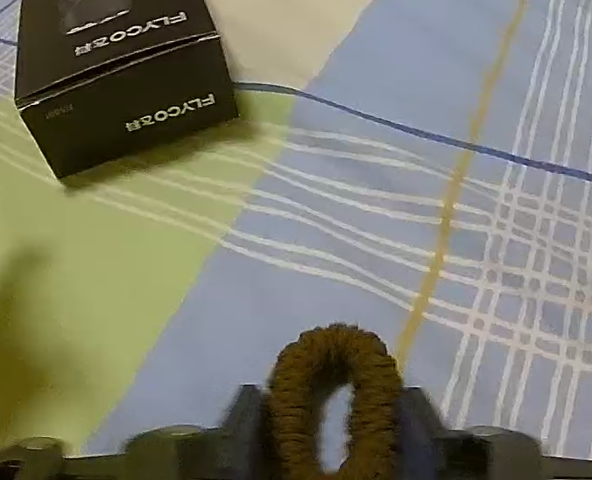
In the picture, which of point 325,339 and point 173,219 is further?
point 173,219

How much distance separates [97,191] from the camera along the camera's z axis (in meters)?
0.24

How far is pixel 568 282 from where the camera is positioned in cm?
19.0

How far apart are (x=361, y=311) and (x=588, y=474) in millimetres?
113

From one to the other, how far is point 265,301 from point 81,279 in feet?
0.21

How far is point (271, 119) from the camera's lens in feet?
0.83

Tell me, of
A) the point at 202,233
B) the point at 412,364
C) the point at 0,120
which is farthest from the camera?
the point at 0,120

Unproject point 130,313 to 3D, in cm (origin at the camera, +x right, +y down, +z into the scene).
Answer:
(-5.2, 2.3, 20.1)

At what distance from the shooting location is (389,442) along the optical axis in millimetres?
140

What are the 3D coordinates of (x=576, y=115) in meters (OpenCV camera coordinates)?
(0.109, -0.049, 0.236)

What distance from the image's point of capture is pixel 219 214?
0.23m

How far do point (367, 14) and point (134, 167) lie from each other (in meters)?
0.13

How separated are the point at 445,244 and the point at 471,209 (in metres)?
0.02

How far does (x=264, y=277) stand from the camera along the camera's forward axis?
206 mm

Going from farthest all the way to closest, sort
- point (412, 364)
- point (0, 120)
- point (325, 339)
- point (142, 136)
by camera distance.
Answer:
point (0, 120)
point (142, 136)
point (412, 364)
point (325, 339)

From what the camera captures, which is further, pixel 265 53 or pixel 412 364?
pixel 265 53

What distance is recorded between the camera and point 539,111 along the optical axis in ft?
0.79

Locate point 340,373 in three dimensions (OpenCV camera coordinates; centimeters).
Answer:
(1.1, 3.3, 15.9)

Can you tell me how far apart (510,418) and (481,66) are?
0.16 meters

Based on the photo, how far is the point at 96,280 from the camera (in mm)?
211

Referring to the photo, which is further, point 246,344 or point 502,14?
point 502,14

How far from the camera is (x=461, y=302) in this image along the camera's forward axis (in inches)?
7.52

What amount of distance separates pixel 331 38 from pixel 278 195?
9.8cm
